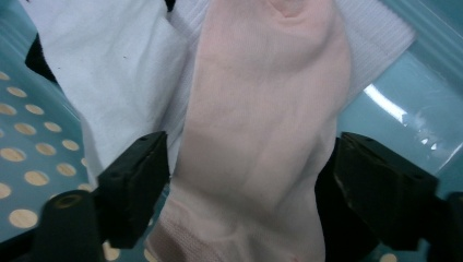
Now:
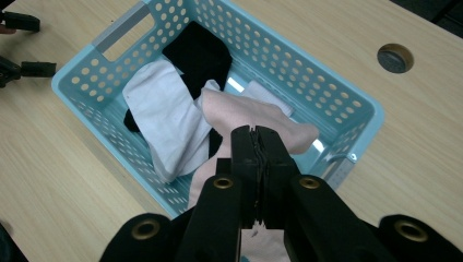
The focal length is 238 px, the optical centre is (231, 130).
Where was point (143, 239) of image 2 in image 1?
on the gripper
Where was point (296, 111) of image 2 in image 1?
[421, 37]
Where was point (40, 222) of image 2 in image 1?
out of view
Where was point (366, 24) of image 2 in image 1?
out of view
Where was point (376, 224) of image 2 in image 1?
out of view
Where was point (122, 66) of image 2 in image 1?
out of view
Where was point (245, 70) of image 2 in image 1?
out of view
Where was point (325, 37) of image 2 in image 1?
out of view
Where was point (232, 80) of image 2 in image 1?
out of view
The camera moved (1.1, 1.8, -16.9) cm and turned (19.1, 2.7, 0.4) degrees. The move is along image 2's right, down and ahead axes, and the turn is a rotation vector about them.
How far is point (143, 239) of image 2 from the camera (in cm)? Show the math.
Same point in image 1: it moves with the camera, so can't triangulate
Depth ≈ 5.2 cm
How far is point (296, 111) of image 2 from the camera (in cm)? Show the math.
Same point in image 1: (421, 37)
Lens distortion: small
With the camera's turn undone = (421, 37) rotated by (-19.1, -2.7, -0.4) degrees = (391, 121)
Shift in x = 391 − 296 = 95 px
Pixels from centre = 391 − 231 = 160 px
Depth = (focal length × move right − pixels from centre × move ahead) ÷ shift = (238 × 1.1 − 160 × (-16.9)) ÷ 95 = (261.8 − (-2704)) ÷ 95 = 2965.8 ÷ 95 = 31.2 cm
